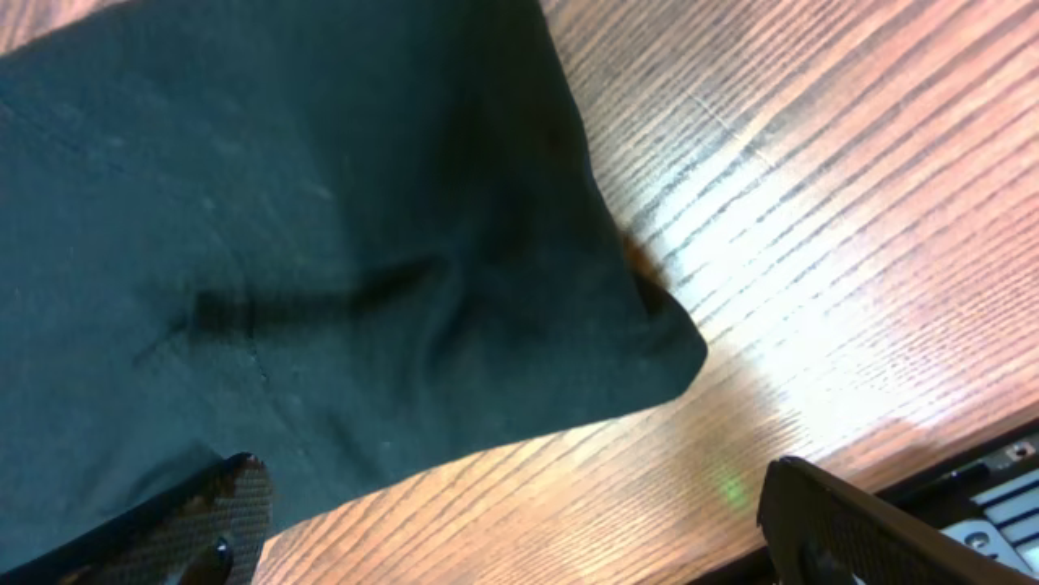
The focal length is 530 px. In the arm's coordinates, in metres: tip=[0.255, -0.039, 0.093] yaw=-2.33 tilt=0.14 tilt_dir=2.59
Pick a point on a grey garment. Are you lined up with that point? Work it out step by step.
Grey garment: pixel (319, 285)
Going straight down, the gripper lands at: (508, 239)
Error right in the picture: about -0.068 m
Error up in the picture: about -0.021 m
Picture right, in the arm's axes = (cos(yaw), sin(yaw)) = (cos(-2.33), sin(-2.33)) = (-0.688, -0.725)
Picture up, in the arm's axes = (-sin(yaw), cos(yaw)) = (0.725, -0.688)
Move = error right * picture right + error up * picture up = -0.068 * (-0.688, -0.725) + (-0.021) * (0.725, -0.688) = (0.032, 0.064) m
Target = tip + move = (0.255, -0.039) + (0.032, 0.064) = (0.287, 0.025) m
Distance to move = sqrt(0.032^2 + 0.064^2) = 0.072 m
Lined up (within 0.02 m)? 0.072 >= 0.02, so no
